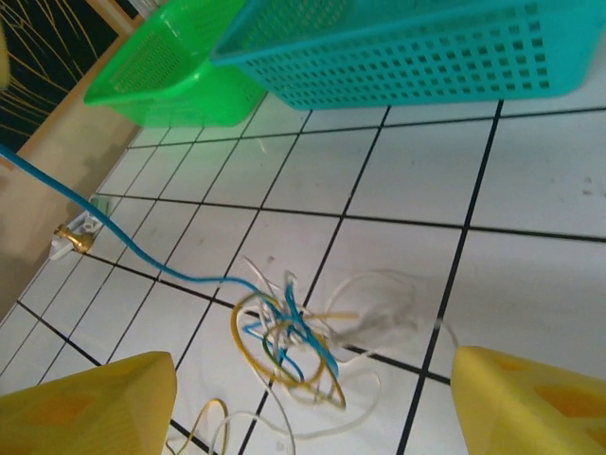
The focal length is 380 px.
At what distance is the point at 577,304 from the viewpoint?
19.6 centimetres

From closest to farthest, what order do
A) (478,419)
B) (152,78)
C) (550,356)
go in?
1. (478,419)
2. (550,356)
3. (152,78)

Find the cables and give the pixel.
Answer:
(284, 336)

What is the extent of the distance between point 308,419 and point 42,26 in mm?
743

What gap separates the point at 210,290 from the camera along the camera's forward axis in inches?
13.84

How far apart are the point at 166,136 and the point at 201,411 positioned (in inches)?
17.95

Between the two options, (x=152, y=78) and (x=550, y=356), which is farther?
(x=152, y=78)

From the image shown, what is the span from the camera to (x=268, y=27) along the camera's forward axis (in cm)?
41.7

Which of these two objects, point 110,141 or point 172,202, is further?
point 110,141

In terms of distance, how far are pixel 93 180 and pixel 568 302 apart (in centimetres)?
74.9

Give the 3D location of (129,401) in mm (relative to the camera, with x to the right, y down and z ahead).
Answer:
(-34, 33, 73)

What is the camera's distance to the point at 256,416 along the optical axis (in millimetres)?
256

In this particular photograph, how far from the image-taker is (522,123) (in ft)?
0.891

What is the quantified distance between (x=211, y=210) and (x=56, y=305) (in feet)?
0.873

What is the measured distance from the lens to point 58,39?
0.638m

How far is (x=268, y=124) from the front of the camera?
0.457 meters

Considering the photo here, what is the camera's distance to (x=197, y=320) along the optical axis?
0.339 meters

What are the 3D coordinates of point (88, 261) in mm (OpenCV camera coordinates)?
(-296, 41, 513)
